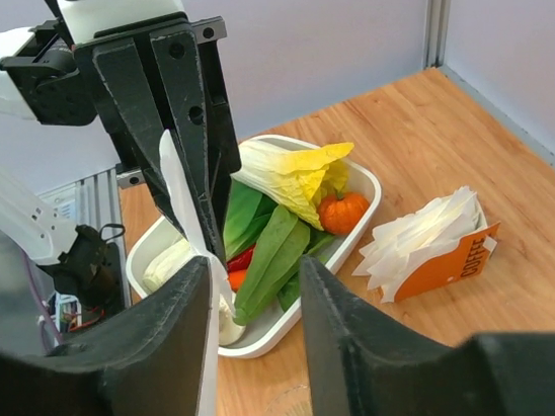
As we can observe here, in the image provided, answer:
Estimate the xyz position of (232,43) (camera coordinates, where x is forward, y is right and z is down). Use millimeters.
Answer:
(804, -84, -305)

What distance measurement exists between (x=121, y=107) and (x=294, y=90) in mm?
743

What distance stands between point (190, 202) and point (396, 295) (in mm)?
445

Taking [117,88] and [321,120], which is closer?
[117,88]

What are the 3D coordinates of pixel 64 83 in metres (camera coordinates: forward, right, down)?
(0.305, -0.153, -0.089)

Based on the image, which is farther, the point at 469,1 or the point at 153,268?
the point at 469,1

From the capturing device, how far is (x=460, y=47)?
88.2cm

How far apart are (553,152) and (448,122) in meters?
0.176

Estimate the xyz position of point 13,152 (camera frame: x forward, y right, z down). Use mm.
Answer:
(816, -511, -108)

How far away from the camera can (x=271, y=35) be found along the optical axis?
32.27 inches

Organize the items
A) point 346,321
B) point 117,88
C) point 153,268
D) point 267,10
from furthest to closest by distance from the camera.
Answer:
point 267,10 > point 153,268 > point 117,88 > point 346,321

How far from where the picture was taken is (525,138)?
2.511 ft

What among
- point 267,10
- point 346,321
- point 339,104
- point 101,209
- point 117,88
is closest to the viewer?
point 346,321

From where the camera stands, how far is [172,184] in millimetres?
218

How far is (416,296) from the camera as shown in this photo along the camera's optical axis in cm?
61.3

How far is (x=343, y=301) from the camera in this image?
10.1cm

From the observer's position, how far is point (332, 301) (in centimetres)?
10.0

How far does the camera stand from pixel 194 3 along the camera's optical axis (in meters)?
0.734

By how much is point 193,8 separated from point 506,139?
584 millimetres

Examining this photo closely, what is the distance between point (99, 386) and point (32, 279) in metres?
0.812

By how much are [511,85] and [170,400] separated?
0.859 meters

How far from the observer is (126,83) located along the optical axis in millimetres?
211
